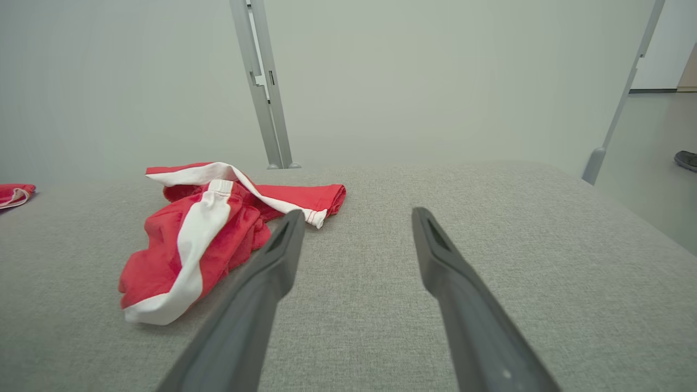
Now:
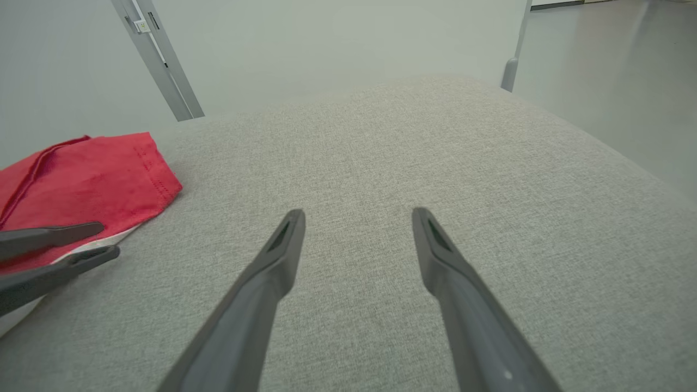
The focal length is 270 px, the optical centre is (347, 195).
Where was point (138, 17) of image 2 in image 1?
[260, 73]
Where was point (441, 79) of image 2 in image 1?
[533, 171]
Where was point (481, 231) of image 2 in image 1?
[592, 363]
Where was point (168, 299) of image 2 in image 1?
[277, 358]
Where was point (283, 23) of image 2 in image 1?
[377, 93]
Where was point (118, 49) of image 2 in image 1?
[237, 96]
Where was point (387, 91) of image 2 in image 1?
[478, 176]
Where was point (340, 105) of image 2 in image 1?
[431, 184]
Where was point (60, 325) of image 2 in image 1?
[178, 358]
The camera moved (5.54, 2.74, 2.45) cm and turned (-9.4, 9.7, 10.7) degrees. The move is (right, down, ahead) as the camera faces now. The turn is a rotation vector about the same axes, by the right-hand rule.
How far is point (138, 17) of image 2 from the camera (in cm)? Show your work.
Same point in image 1: (260, 73)
Lens distortion: too large to triangulate
Depth by eye ~ 57.3 cm
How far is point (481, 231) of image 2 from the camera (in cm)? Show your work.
Same point in image 1: (592, 363)
Lens distortion: too large to triangulate
Depth by eye ~ 19.4 cm
